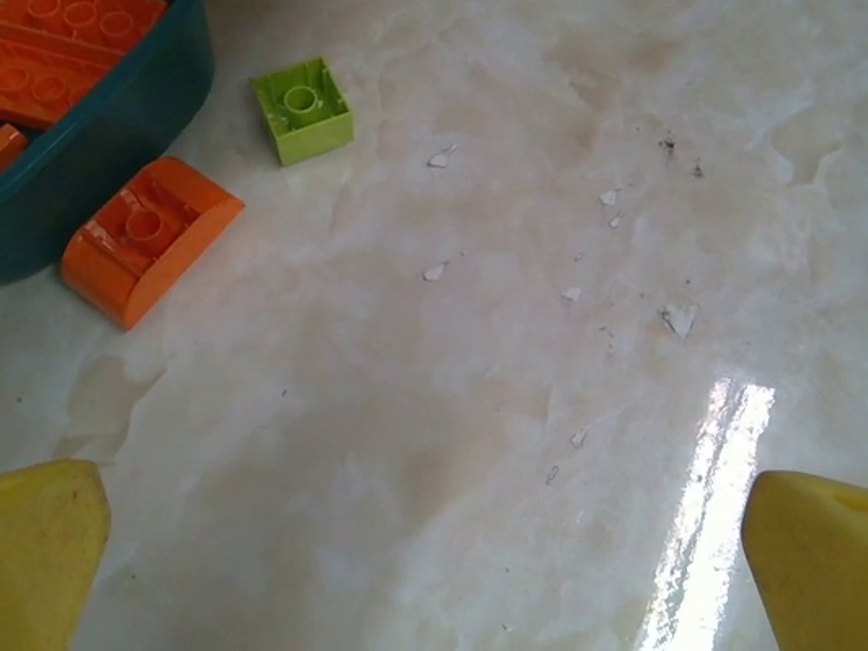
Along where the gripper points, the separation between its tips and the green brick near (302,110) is 7.7 in.
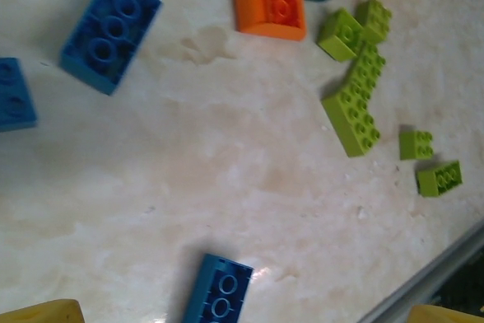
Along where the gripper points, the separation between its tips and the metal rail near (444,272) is 10.5 in.
